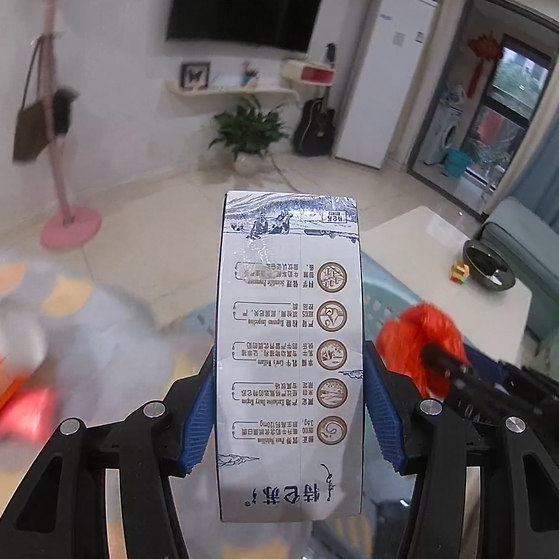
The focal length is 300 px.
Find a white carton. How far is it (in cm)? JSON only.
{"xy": [289, 333], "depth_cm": 11.2}
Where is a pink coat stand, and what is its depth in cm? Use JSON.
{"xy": [73, 225], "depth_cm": 123.5}
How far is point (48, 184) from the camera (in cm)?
115.3
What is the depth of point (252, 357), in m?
0.107
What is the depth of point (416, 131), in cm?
245.5
